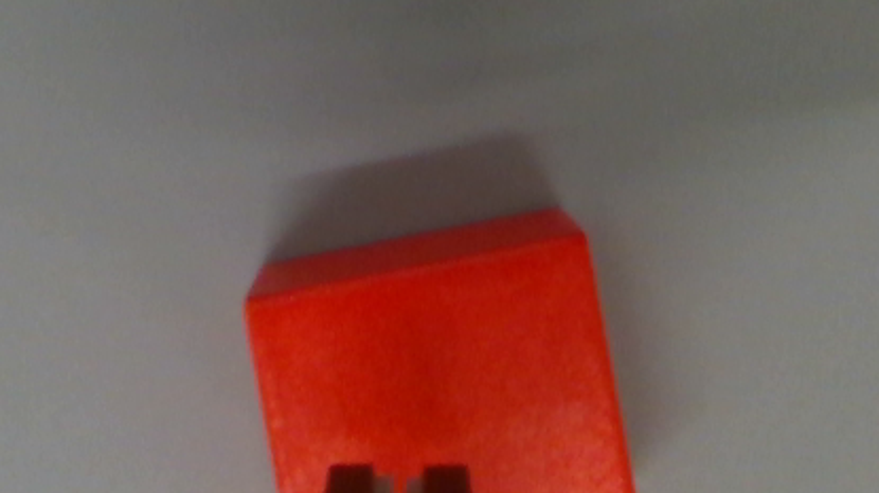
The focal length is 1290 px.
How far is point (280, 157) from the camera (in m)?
0.18
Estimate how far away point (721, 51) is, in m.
0.18
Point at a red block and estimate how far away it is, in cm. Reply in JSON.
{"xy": [420, 352], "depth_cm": 16.6}
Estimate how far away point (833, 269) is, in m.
0.19
